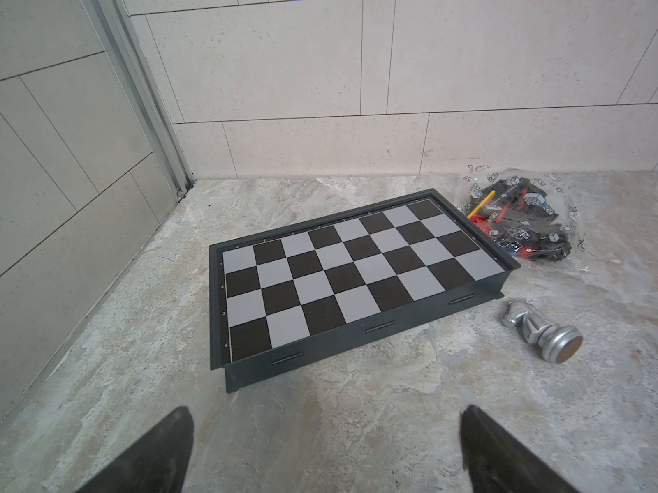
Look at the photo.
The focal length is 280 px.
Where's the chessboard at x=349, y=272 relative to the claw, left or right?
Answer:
right
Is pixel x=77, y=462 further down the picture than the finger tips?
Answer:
yes
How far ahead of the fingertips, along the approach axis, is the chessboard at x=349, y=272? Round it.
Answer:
about 6 inches
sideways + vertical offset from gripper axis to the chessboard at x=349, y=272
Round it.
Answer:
right 1 inch; down 1 inch
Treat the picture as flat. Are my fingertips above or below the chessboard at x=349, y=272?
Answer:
below
